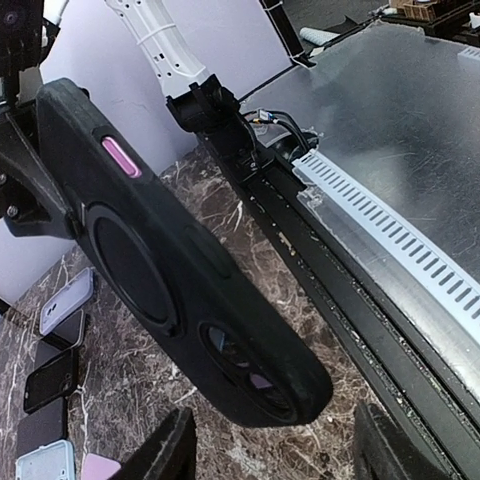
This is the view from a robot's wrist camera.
How far from the tips of my gripper is the black phone case at (118, 195) (m)? Tell me briefly.
=> Looks like 0.082 meters.
